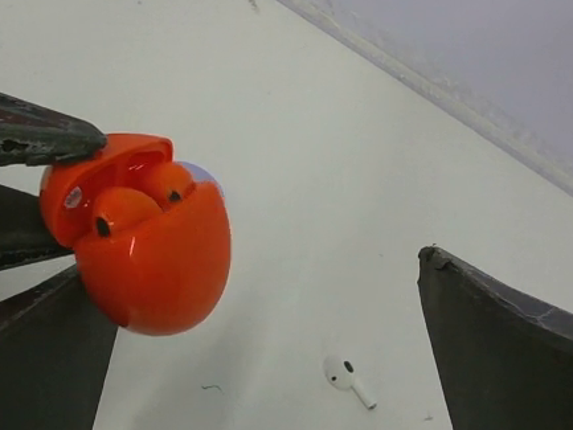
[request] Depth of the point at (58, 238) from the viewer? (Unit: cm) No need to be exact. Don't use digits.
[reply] Eleven centimetres
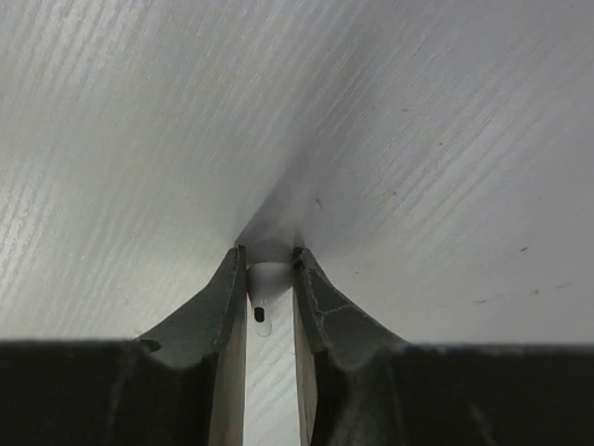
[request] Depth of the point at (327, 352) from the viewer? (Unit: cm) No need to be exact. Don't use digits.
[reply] Seven centimetres
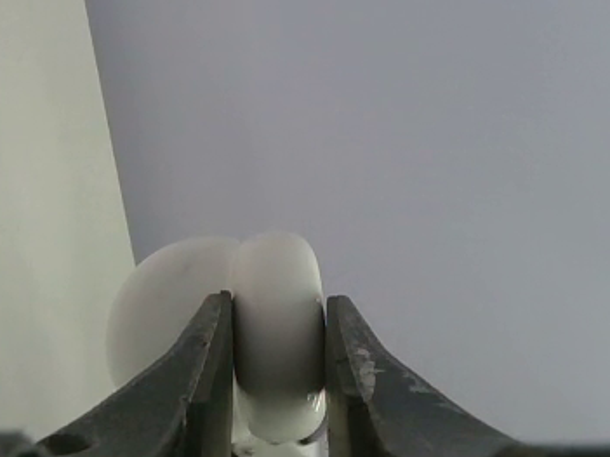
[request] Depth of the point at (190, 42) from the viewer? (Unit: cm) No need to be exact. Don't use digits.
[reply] Eighty-two centimetres
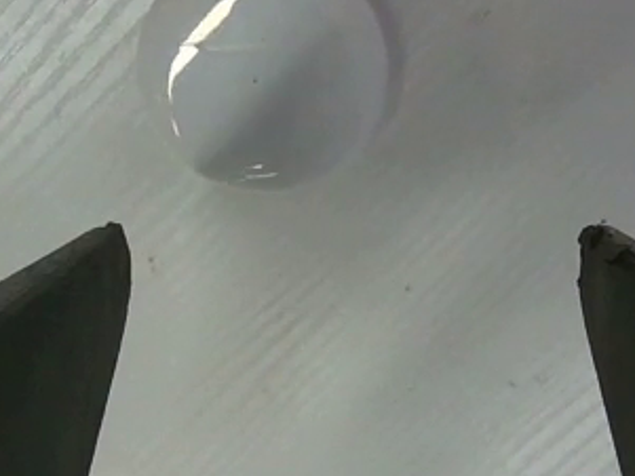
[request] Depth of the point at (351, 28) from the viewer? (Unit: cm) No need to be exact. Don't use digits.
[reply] Seventeen centimetres
